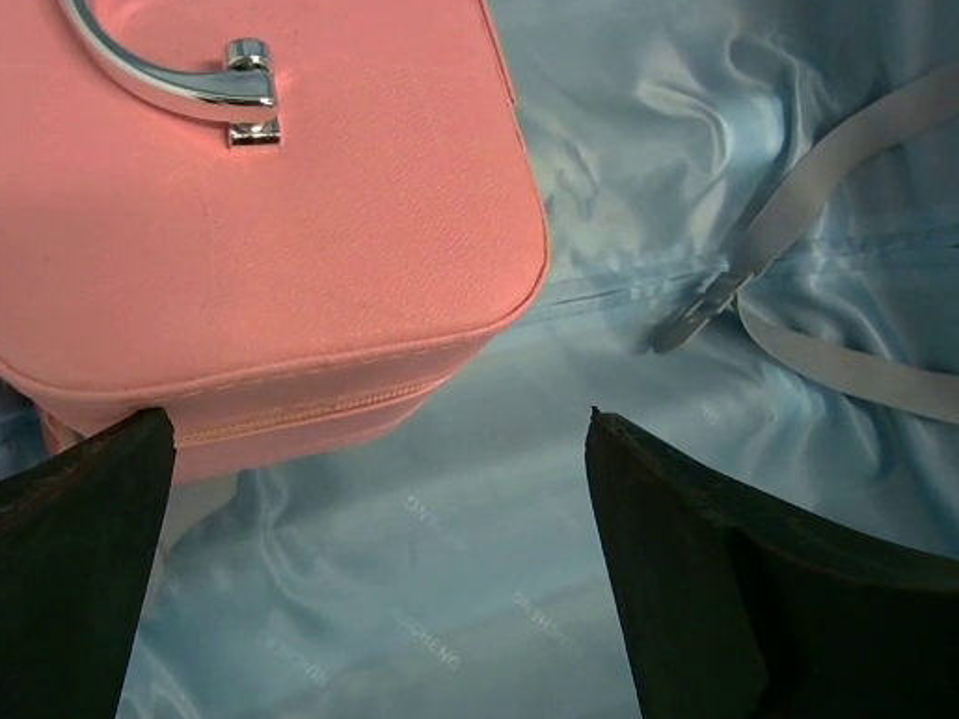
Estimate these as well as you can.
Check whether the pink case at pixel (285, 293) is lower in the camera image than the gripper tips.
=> no
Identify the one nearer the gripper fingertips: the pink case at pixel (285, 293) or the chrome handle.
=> pink case
